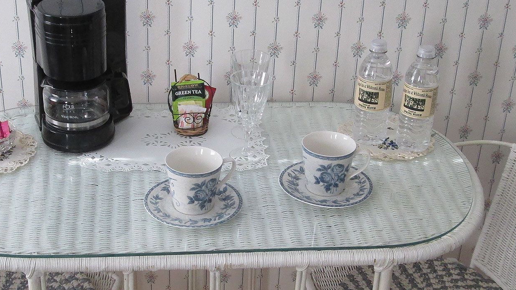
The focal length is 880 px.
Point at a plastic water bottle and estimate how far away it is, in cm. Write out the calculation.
Location: (419, 102)
Opposite edges: (411, 149), (427, 45)
Apparent span = √((427 − 411)² + (149 − 45)²) = 105 px
Real span ≈ 19.5 cm
Distance from the camera = focal length × real span ÷ apparent span = 880 × 19.5 ÷ 105 = 163.4 cm
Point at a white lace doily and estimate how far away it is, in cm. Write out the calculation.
Location: (162, 138)
Opposite edges: (79, 157), (260, 133)
Apparent span = √((260 − 79)² + (157 − 133)²) = 183 px
Real span ≈ 34.1 cm
Distance from the camera = focal length × real span ÷ apparent span = 880 × 34.1 ÷ 183 = 164.0 cm
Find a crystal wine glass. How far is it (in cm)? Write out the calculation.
Location: (249, 105)
Opposite edges: (244, 159), (252, 69)
Apparent span = √((252 − 244)² + (159 − 69)²) = 90 px
Real span ≈ 16.3 cm
Distance from the camera = focal length × real span ÷ apparent span = 880 × 16.3 ÷ 90 = 159.4 cm
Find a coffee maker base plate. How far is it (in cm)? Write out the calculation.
Location: (78, 138)
Opposite edges: (43, 139), (114, 134)
Apparent span = √((114 − 43)² + (139 − 134)²) = 71 px
Real span ≈ 12.6 cm
Distance from the camera = focal length × real span ÷ apparent span = 880 × 12.6 ÷ 71 = 156.2 cm
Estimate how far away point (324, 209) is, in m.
1.436
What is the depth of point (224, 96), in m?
1.817
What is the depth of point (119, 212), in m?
1.424
